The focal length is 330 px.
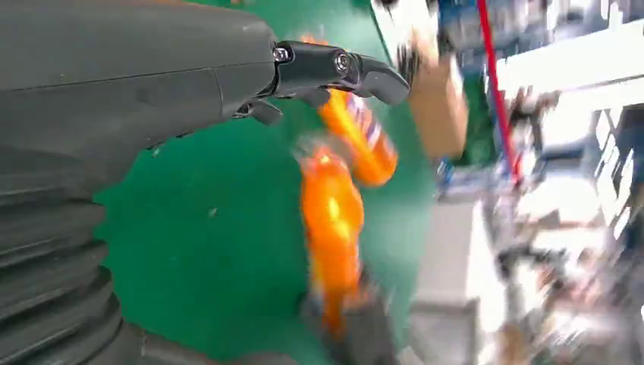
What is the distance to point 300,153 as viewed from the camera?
51.7 centimetres

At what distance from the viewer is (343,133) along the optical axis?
21.55 inches

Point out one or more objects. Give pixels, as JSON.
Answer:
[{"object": "held bottle", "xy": [332, 229]}]

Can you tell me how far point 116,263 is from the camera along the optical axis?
0.286 m

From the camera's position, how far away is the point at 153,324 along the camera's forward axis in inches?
12.04
